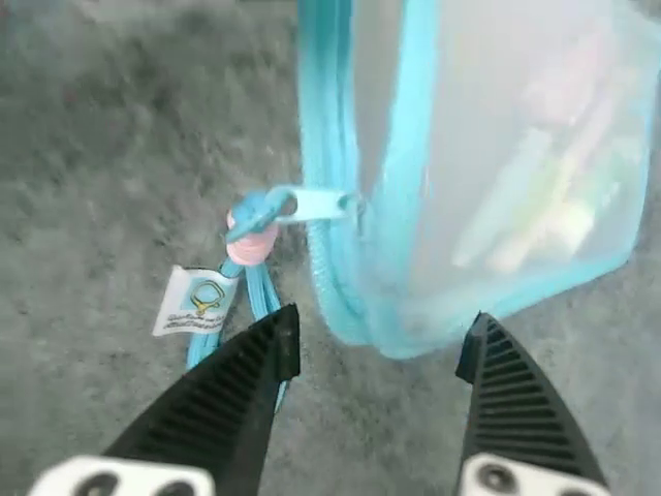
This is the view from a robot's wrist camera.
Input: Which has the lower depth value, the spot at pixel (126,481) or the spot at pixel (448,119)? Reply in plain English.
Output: the spot at pixel (126,481)
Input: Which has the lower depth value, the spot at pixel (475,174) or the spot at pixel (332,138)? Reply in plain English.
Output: the spot at pixel (332,138)
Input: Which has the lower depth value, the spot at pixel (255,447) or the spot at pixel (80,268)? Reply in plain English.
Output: the spot at pixel (255,447)
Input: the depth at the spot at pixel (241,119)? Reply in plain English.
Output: Estimated at 18.8 cm.
